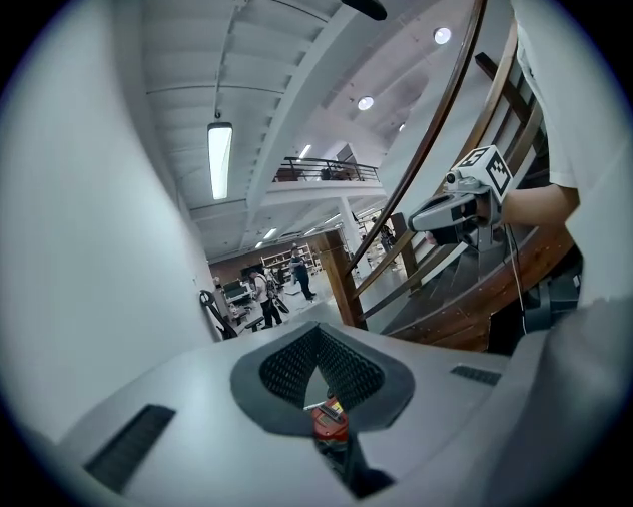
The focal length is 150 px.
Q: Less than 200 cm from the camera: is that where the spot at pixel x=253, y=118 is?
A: Yes
